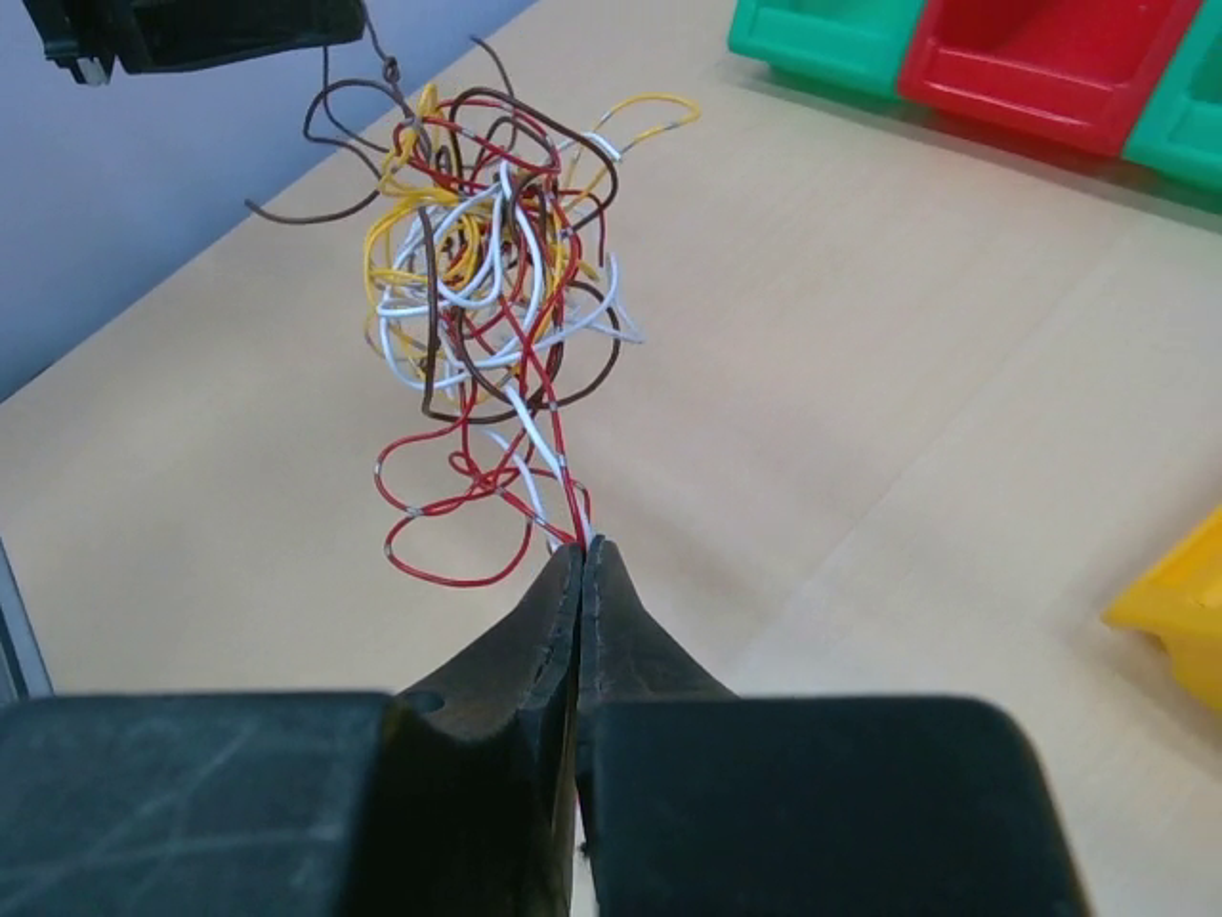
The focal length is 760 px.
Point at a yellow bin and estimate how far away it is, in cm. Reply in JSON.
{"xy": [1173, 602], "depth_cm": 22.6}
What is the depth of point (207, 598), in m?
0.382
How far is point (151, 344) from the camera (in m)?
0.515
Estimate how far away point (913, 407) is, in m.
0.335
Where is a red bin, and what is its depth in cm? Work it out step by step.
Pixel: (1016, 65)
Edge pixels: (902, 78), (1158, 78)
Size in the image = 1158 - 902 = 256 px
True size ≈ 11.7 cm
Distance from the camera = focal length · true size / size in the image = 760 · 11.7 / 256 = 34.7 cm
